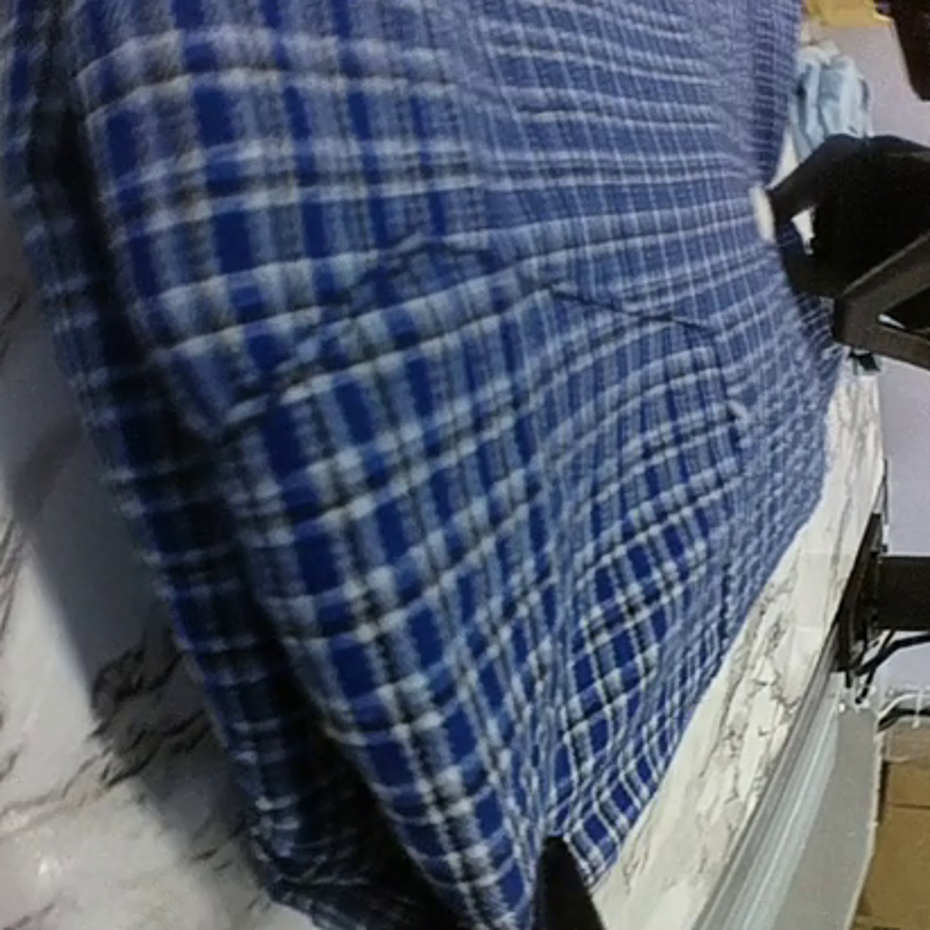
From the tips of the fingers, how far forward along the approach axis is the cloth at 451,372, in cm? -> 0.9 cm
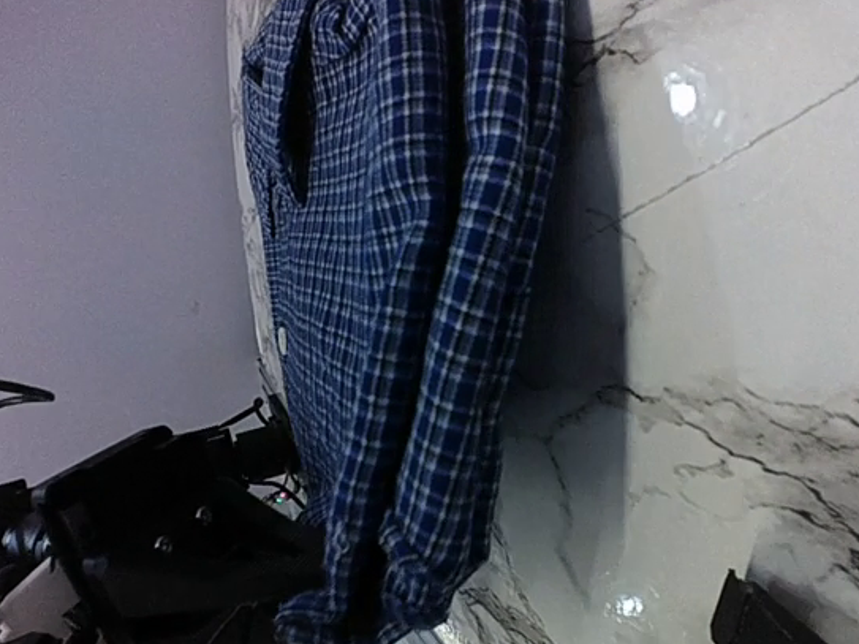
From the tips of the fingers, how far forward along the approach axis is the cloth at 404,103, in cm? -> 5.5 cm
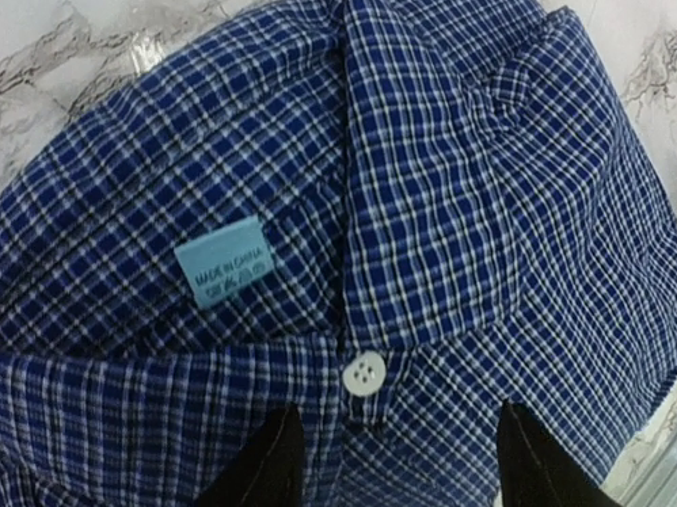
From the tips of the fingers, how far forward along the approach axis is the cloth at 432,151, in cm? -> 5.3 cm
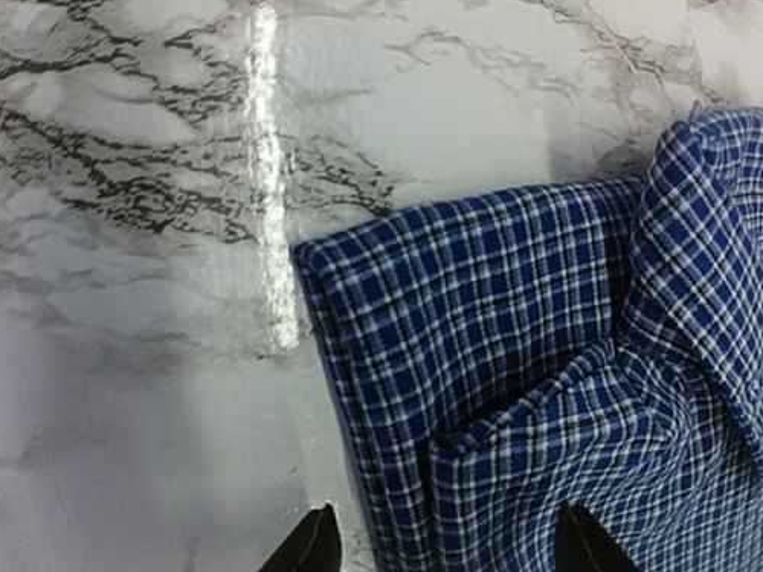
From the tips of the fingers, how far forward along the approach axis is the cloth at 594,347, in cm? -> 3.1 cm
